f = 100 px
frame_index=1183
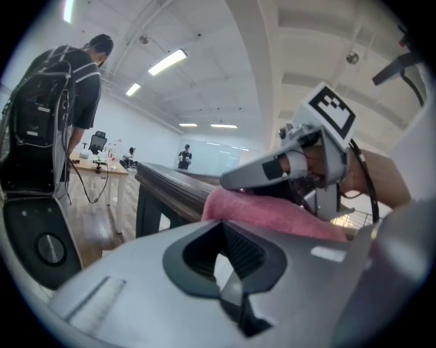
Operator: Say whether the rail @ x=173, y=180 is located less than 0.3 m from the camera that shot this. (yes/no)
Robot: Yes
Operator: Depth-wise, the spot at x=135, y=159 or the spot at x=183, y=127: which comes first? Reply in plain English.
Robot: The closer one is the spot at x=135, y=159.
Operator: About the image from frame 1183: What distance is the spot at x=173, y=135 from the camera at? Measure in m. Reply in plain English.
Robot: It's roughly 5.82 m from the lens.
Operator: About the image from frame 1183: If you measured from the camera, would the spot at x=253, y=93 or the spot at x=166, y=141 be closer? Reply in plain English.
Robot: Pretty sure it's the spot at x=253, y=93.
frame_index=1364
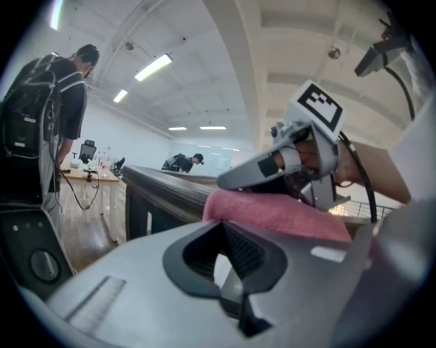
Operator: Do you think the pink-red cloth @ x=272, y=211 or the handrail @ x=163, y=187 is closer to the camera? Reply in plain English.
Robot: The pink-red cloth sits closer.
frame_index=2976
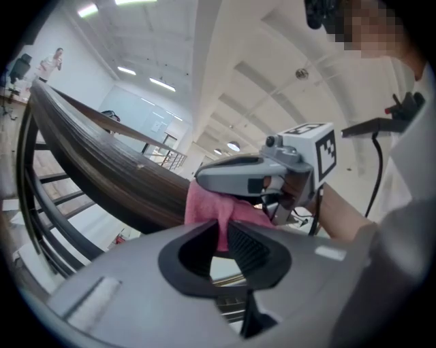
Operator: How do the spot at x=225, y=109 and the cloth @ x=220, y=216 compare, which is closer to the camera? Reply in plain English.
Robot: I'd say the cloth @ x=220, y=216.
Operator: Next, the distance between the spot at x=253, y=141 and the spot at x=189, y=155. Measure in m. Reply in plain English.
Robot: ~4.19 m
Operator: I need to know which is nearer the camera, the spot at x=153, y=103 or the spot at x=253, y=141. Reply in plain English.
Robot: It looks like the spot at x=153, y=103 is nearer.
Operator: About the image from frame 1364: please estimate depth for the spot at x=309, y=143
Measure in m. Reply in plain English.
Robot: 0.12 m, roughly.
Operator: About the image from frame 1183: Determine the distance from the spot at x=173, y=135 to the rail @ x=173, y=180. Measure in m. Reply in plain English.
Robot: roughly 6.60 m
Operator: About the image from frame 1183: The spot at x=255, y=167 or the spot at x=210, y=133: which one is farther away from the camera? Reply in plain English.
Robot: The more distant is the spot at x=210, y=133.
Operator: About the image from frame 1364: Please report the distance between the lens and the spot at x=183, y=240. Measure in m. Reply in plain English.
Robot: Its depth is about 0.07 m.
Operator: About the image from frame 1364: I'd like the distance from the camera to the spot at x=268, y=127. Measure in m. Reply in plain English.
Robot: 4.21 m or so.
